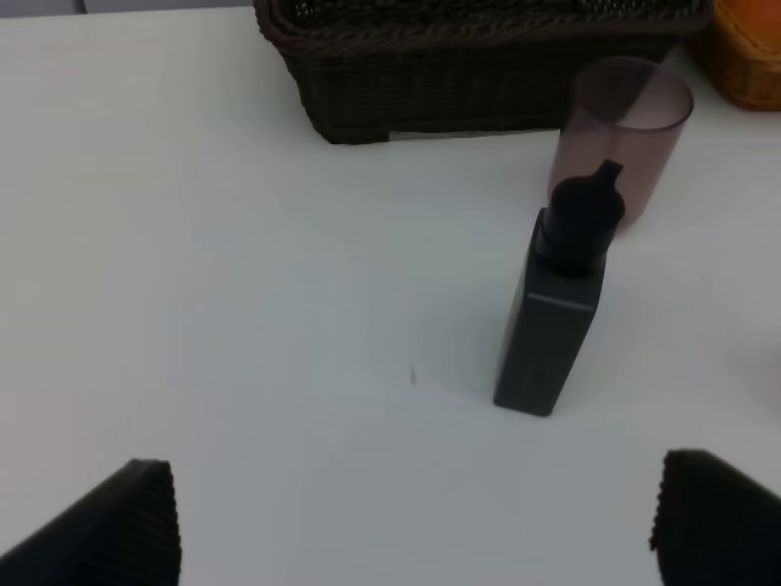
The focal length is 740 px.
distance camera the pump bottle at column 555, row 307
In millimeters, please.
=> 328 millimetres
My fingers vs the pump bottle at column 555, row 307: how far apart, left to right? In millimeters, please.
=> 68 millimetres right
